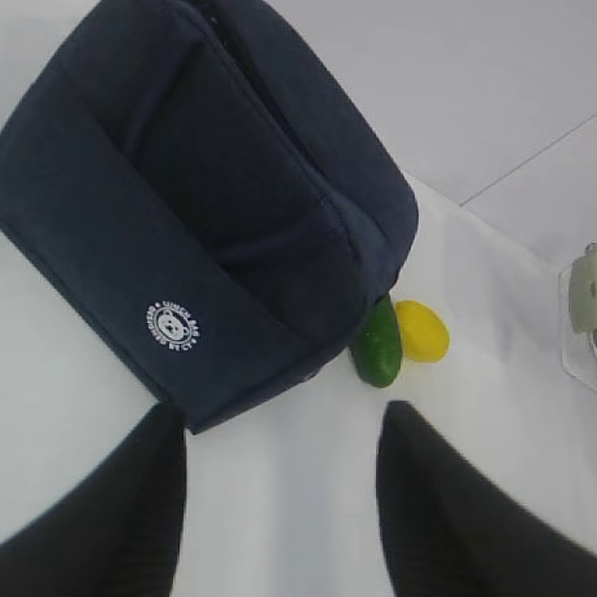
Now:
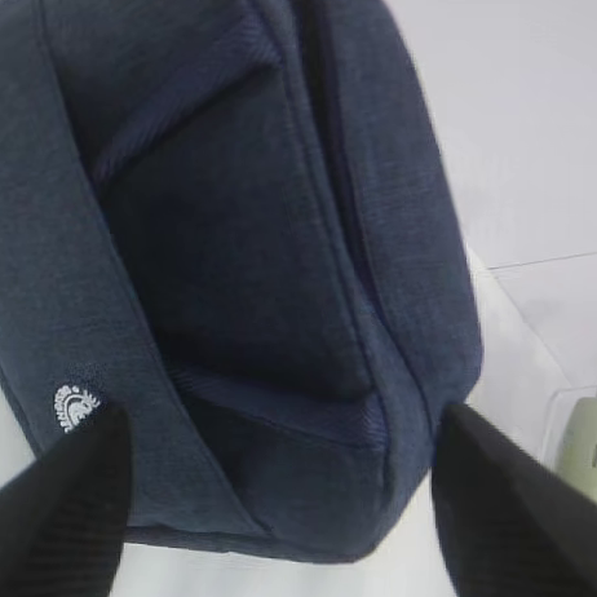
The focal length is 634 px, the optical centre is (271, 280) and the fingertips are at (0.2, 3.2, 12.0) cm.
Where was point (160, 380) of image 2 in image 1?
[206, 261]
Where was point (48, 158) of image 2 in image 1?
[96, 156]
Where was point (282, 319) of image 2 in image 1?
[264, 191]
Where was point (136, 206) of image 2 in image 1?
[157, 162]
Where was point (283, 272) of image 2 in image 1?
[249, 155]
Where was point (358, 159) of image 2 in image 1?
[280, 96]
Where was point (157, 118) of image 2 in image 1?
[150, 103]
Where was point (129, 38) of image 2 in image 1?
[119, 64]
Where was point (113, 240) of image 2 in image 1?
[150, 187]
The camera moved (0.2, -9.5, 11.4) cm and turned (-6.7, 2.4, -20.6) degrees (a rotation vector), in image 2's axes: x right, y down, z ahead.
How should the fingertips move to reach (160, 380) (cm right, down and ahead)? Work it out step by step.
Same point in image 1: (206, 261)
Lens distortion: small
With the camera's turn undone = (206, 261) rotated by (6.7, -2.4, 20.6) degrees = (203, 161)
Disparity in y = 161 - 380 = -219 px
Pixels from centre = 161 - 280 = -119 px
Depth = (focal length × move down - pixels from centre × move ahead) / disparity = (634 × (-9.5) - (-119) × 11.4) / (-219) = (-6023 - (-1356.6)) / (-219) = -4666.4 / (-219) = 21.3 cm
Right of the camera = (x - centre x) × depth / focal length = (160 - 271) × 21.3 / 634 = -3.7 cm
Down from the camera = (y - centre y) × depth / focal length = (380 - 280) × 21.3 / 634 = 3.4 cm
Offset = (right, down, depth) - fingertips = (-3.7, 3.4, 21.3) - (0.2, 3.2, 12.0) = (-3.9, 0.2, 9.3) cm
Would the fingertips close on that exact spot? no
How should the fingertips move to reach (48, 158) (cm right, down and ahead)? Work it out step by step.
Same point in image 1: (96, 156)
Lens distortion: small
With the camera's turn undone = (96, 156) rotated by (6.7, -2.4, 20.6) degrees = (132, 15)
Disparity in y = 15 - 158 = -143 px
Pixels from centre = 15 - 280 = -265 px
Depth = (focal length × move down - pixels from centre × move ahead) / disparity = (634 × (-9.5) - (-265) × 11.4) / (-143) = (-6023 - (-3021)) / (-143) = -3002 / (-143) = 21.0 cm
Right of the camera = (x - centre x) × depth / focal length = (48 - 271) × 21.0 / 634 = -7.4 cm
Down from the camera = (y - centre y) × depth / focal length = (158 - 280) × 21.0 / 634 = -4.0 cm
Offset = (right, down, depth) - fingertips = (-7.4, -4.0, 21.0) - (0.2, 3.2, 12.0) = (-7.6, -7.2, 9.0) cm
Would the fingertips close on that exact spot? no
